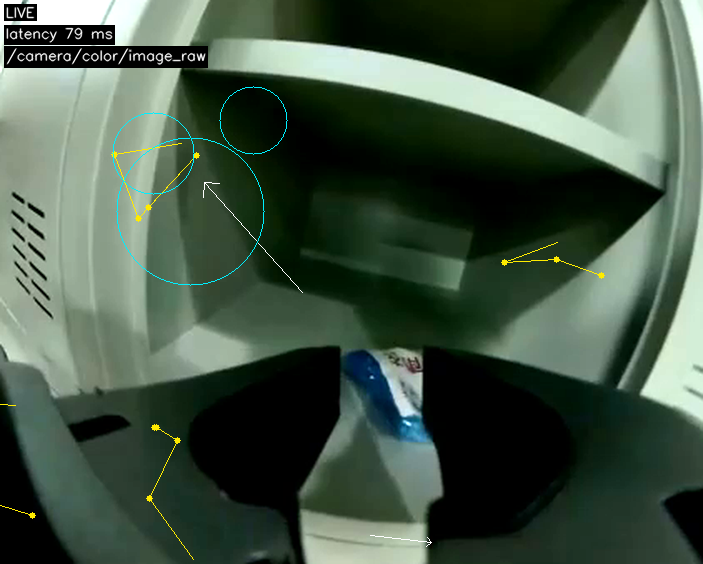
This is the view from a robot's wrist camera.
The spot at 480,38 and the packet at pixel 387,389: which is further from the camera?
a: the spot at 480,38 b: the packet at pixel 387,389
a
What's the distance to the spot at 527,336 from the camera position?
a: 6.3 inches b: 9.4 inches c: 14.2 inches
b
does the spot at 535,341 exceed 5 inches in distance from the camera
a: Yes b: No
a
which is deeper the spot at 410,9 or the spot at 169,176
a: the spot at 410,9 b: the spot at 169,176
a
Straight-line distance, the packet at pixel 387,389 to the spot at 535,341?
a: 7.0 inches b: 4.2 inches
a
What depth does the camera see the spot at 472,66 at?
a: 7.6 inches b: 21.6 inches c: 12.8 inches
c
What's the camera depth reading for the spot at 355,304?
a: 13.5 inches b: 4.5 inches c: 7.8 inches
a
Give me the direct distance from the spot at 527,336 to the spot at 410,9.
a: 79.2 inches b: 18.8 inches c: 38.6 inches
b
